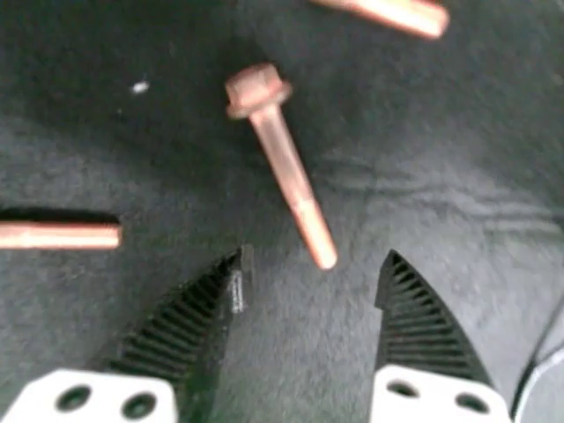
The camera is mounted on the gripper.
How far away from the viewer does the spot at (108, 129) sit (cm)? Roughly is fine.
13

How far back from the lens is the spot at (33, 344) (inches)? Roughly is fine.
6

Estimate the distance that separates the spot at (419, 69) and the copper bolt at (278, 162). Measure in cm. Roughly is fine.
5

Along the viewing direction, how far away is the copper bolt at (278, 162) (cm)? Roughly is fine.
13

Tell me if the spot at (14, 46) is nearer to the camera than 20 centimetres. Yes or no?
Yes

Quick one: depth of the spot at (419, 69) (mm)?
119

